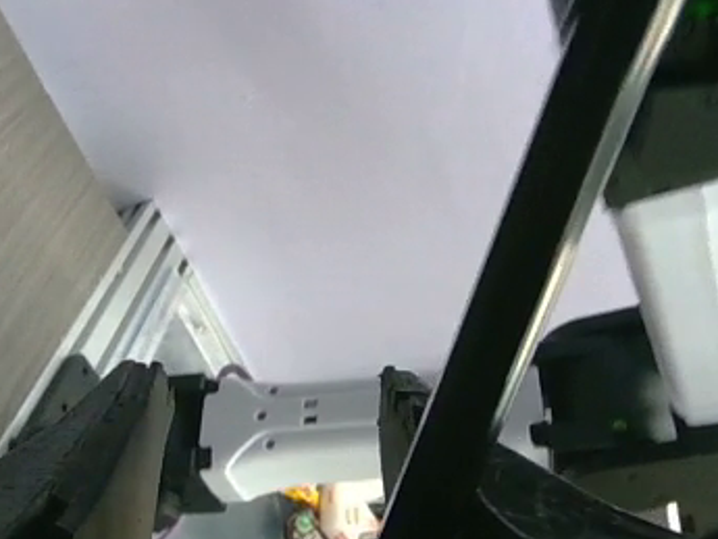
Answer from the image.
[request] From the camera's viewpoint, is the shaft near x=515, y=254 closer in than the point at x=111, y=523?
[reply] Yes
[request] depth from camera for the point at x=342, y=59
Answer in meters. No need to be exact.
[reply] I'd estimate 0.66 m.
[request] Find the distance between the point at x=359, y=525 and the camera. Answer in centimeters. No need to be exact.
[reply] Approximately 91 cm.
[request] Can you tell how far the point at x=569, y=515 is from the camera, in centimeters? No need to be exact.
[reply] Approximately 8 cm.
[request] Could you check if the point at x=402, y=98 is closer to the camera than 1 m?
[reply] Yes
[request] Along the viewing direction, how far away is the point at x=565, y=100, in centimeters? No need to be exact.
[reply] It's about 8 cm away.
